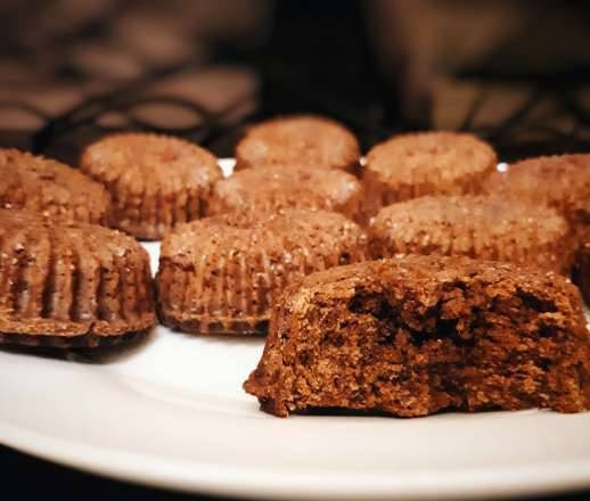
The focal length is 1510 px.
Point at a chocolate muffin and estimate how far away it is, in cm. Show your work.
Pixel: (245, 267)
Endpoints: (158, 298), (359, 228)
Apparent size = √((359 − 158)² + (298 − 228)²) = 213 px
Real size ≈ 6.3 cm
Distance from the camera = focal length × real size ÷ apparent size = 1510 × 6.3 ÷ 213 = 44.7 cm
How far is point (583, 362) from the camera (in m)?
0.383
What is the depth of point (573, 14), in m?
0.492
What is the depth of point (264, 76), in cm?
54.2
